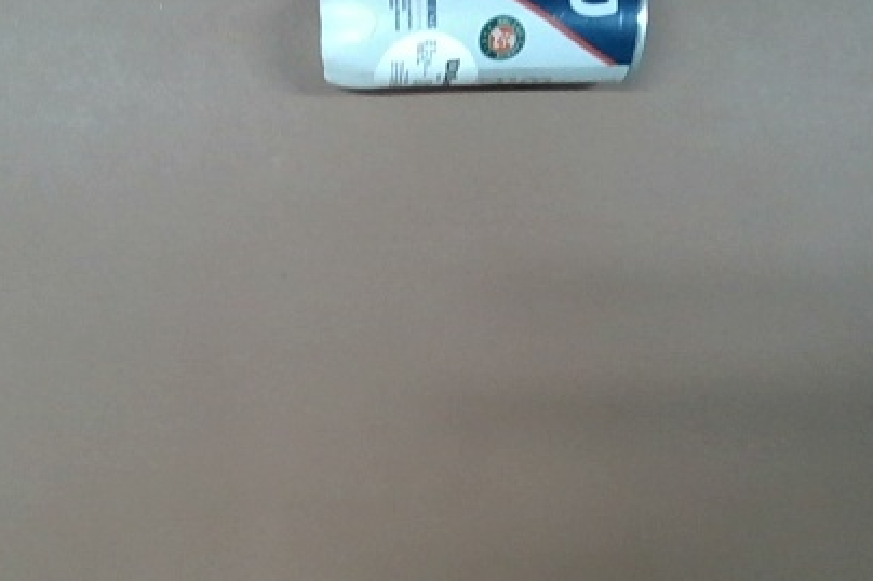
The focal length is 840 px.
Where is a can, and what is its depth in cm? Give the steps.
Location: (413, 29)
Endpoints: (320, 31), (646, 24)
Size in the image = √((646 - 320)² + (31 - 24)²) = 326 px
Actual size ≈ 21.3 cm
Distance = focal length × actual size / size in the image = 840 × 21.3 / 326 = 54.9 cm
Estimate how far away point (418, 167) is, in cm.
62.8
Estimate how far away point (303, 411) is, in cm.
66.6
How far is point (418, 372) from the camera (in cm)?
66.0
